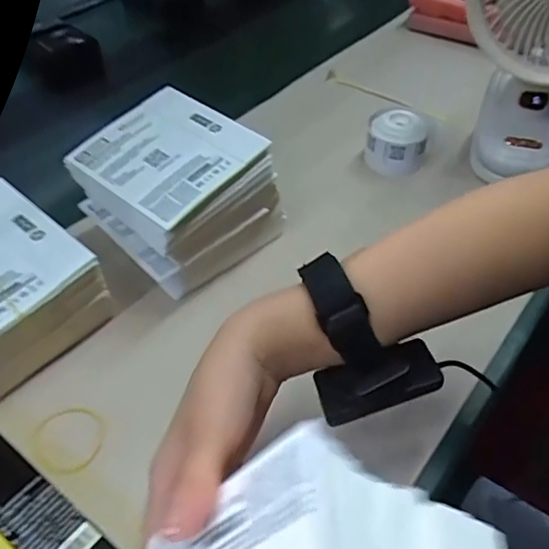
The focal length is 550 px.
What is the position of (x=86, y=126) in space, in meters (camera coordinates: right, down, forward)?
(-0.296, -0.233, 0.872)

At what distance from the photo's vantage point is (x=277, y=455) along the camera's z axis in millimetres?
209

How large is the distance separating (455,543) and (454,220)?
16.4 cm

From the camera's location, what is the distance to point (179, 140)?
43.9 centimetres

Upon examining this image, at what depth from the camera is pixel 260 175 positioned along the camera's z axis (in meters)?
0.438

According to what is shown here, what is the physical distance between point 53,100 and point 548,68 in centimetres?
67.9

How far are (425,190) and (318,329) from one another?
35.9 centimetres

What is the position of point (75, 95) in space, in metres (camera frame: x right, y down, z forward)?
(-0.301, -0.272, 0.841)

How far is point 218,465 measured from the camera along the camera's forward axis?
235 mm

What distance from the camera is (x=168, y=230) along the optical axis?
38.8 cm

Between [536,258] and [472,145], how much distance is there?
30.1 cm

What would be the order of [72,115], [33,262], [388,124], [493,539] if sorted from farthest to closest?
[72,115] > [388,124] > [33,262] > [493,539]

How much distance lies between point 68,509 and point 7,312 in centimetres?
12.9

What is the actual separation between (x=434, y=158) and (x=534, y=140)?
0.307 ft

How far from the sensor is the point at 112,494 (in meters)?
0.341

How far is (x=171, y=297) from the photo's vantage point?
458mm

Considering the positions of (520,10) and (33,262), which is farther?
(520,10)

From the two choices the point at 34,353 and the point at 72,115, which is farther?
the point at 72,115

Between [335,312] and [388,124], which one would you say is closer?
[335,312]

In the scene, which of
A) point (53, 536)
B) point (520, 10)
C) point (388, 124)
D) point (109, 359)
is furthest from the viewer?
point (388, 124)

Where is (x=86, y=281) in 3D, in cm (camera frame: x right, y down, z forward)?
(-13.2, 0.5, 39.0)

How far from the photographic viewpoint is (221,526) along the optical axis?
21.5 centimetres

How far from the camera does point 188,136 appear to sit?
0.442 m
